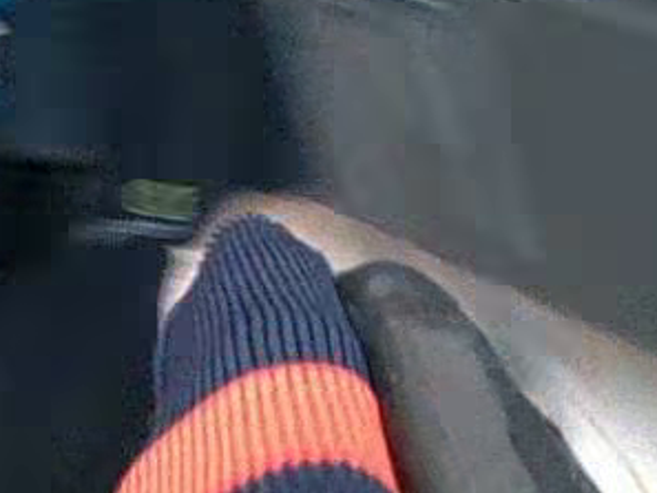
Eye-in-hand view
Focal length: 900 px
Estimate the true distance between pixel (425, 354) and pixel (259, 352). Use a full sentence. From pixel (425, 354) to pixel (259, 352) it is 0.013 metres.
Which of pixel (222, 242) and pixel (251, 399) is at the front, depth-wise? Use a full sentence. From the camera's viewpoint, the closer of pixel (222, 242) and pixel (251, 399) is pixel (251, 399).
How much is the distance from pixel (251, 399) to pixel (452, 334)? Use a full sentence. Pixel (251, 399) and pixel (452, 334) are 0.020 metres apart.
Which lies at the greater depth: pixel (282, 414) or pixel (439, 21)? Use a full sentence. As for pixel (282, 414) and pixel (439, 21), the farther away is pixel (439, 21).
